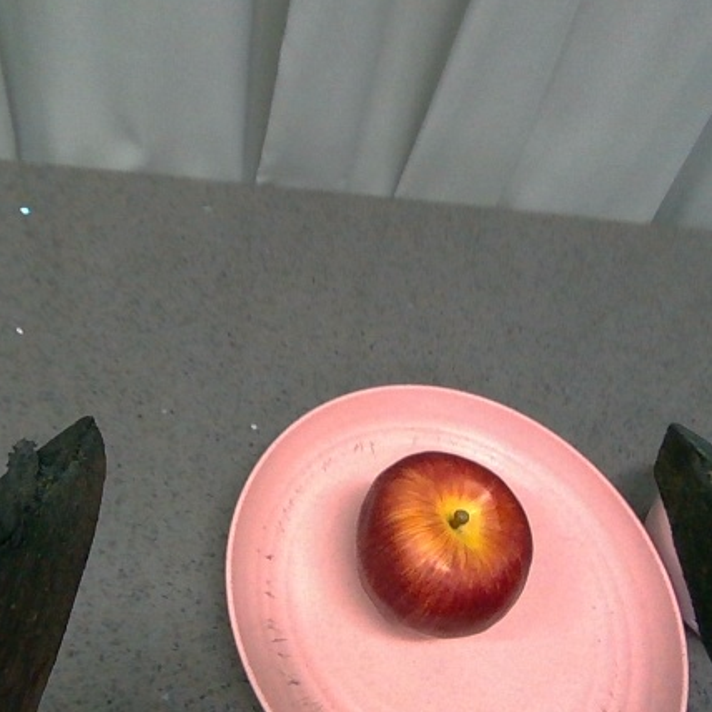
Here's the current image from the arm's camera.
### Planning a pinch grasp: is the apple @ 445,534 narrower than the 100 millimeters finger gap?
yes

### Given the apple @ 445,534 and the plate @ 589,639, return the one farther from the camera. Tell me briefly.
Comparing the apple @ 445,534 with the plate @ 589,639, the object at greater depth is the plate.

